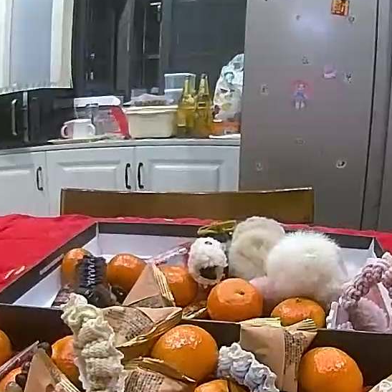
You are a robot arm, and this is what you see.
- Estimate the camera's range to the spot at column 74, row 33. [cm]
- 229.1 centimeters
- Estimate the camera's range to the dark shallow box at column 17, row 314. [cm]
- 29.6 centimeters
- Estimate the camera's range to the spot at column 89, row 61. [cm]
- 231.0 centimeters
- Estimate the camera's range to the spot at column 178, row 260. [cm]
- 41.3 centimeters
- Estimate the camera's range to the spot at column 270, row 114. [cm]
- 130.6 centimeters
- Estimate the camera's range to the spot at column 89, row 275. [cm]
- 35.5 centimeters
